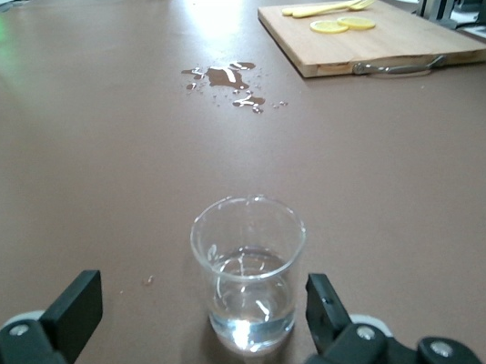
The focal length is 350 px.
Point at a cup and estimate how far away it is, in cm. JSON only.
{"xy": [248, 240], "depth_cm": 21.8}
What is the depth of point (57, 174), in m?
0.29
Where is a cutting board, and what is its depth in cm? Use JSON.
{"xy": [403, 38], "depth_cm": 47.8}
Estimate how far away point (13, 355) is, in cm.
9.2
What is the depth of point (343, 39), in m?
0.49
